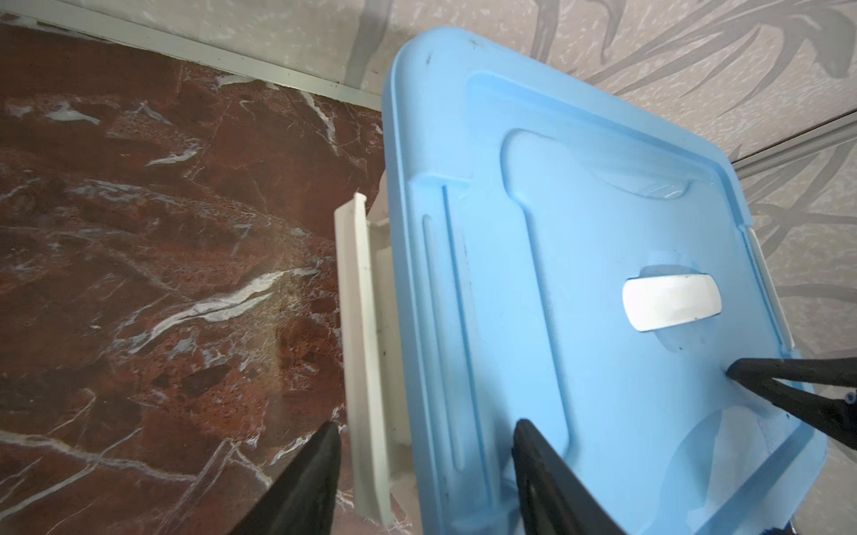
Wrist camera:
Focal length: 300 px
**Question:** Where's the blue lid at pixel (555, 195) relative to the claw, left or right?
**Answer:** It's right for the blue lid at pixel (555, 195).

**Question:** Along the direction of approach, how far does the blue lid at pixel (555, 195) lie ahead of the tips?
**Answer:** Still 0.074 metres.

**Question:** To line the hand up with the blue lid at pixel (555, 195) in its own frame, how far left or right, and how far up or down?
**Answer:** You'd move 0.060 metres to the right and 0.053 metres up.

